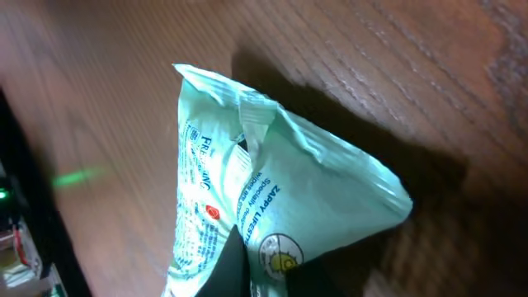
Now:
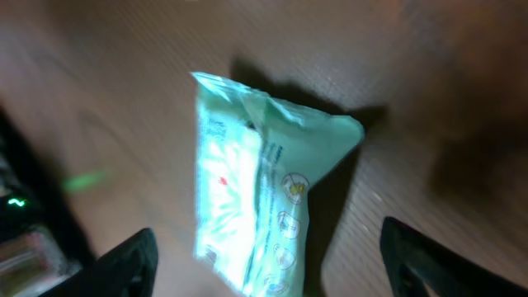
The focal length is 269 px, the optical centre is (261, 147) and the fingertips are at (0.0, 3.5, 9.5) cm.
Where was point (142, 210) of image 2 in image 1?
[123, 224]
